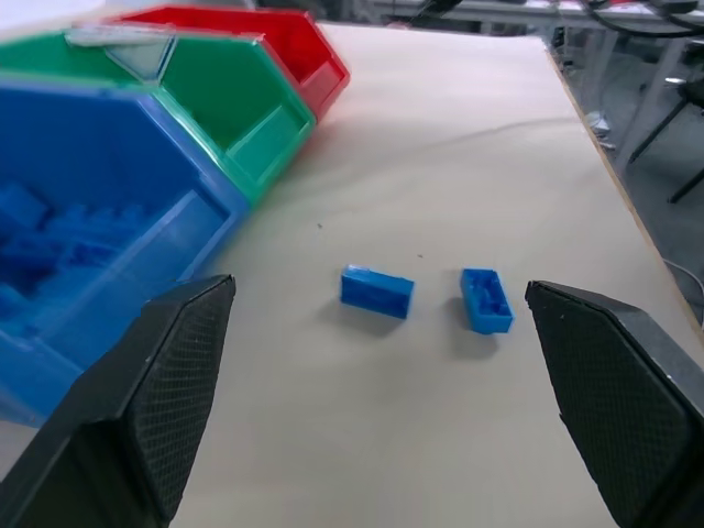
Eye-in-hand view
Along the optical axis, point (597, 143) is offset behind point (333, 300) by 150 mm.
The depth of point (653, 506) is 62 mm.
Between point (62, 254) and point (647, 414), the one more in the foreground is point (647, 414).
